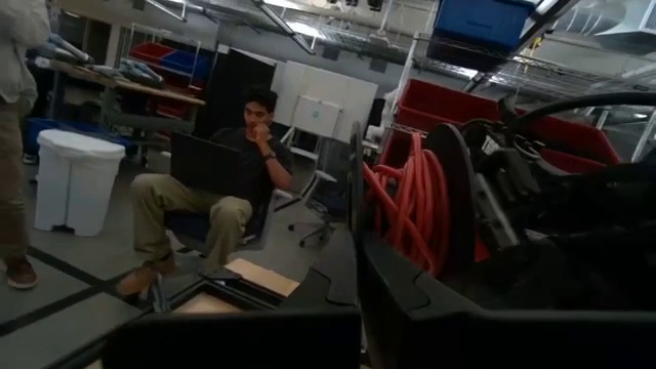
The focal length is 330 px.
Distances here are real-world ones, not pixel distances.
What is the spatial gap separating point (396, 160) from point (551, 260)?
5.780 ft

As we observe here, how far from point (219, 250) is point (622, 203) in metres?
1.503

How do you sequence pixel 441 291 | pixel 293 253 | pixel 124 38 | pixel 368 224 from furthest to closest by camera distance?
pixel 124 38
pixel 293 253
pixel 368 224
pixel 441 291

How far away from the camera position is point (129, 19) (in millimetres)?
5203

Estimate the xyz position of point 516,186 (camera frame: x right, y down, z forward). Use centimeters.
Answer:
(11.2, -0.1, 19.8)

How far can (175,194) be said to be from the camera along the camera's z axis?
1.611 metres

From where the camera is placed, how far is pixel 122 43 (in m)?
5.050

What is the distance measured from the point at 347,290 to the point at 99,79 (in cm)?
358.0

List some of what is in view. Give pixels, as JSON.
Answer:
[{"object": "red wire", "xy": [410, 209]}]

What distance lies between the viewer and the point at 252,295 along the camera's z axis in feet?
2.167

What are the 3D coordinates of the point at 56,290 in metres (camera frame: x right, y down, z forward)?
(-1.342, 0.507, 1.612)

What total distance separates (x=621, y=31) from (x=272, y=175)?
11.073ft

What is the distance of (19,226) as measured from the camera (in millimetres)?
1580

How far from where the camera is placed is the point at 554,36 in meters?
3.379

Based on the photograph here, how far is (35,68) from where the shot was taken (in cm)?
286.8

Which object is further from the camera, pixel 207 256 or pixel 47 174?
pixel 47 174

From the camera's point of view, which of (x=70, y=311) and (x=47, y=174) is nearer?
(x=70, y=311)

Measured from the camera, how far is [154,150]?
3965 millimetres
